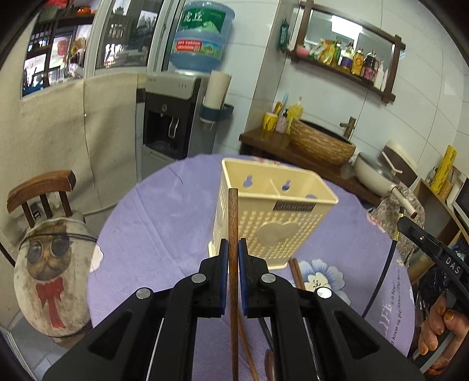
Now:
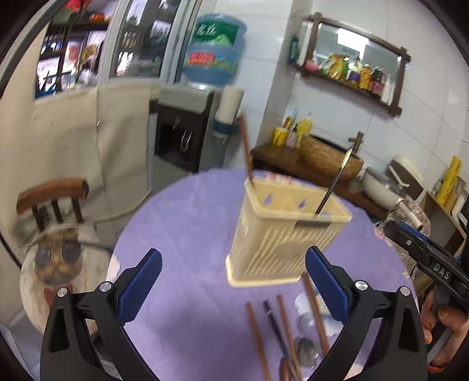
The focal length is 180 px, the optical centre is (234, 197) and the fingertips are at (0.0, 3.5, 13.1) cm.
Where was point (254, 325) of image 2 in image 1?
[237, 313]
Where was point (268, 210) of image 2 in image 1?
[248, 192]
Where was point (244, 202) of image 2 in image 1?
[221, 183]
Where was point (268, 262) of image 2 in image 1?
[250, 246]
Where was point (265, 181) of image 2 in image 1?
[244, 161]
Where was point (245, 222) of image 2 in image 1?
[222, 203]
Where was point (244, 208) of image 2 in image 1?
[221, 190]
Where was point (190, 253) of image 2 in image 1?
[172, 239]
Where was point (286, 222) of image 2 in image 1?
[265, 202]
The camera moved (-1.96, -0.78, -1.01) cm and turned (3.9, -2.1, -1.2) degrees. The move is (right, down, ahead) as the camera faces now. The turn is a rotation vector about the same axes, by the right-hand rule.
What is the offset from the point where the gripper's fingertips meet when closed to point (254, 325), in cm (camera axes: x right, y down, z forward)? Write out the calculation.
Same point in image 1: (237, 313)
Lens distortion: too large to triangulate
Depth: about 20.6 cm
Right of the camera: about 2.9 cm
Down from the camera: about 18.0 cm
From the fingertips = (right, down, depth) - fingertips = (2.9, 18.0, 20.6) - (0.0, 3.5, 13.1) = (2.9, 14.5, 7.5) cm
If I closed now, would that point be between the fingertips? no
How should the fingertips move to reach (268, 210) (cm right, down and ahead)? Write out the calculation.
Same point in image 1: (248, 192)
Lens distortion: small
With the camera's turn undone = (248, 192) rotated by (-3.9, 2.1, 1.2) degrees = (255, 205)
Disparity in x = 255 - 268 = -13 px
Pixels from centre = 255 - 234 = 21 px
Depth = (focal length * move right - pixels from centre * move ahead) / disparity = (180 * (-1.96) - 21 * (-1.01)) / (-13) = (-352.8 - (-21.21)) / (-13) = -331.59 / (-13) = 25.5 cm
Right of the camera = (x - centre x) * depth / focal length = (268 - 234) * 25.5 / 180 = 4.8 cm
Down from the camera = (y - centre y) * depth / focal length = (210 - 197) * 25.5 / 180 = 1.8 cm
From the fingertips = (right, down, depth) - fingertips = (4.8, 1.8, 25.5) - (0.0, 3.5, 13.1) = (4.8, -1.7, 12.4) cm
If I closed now, would that point be between the fingertips? no
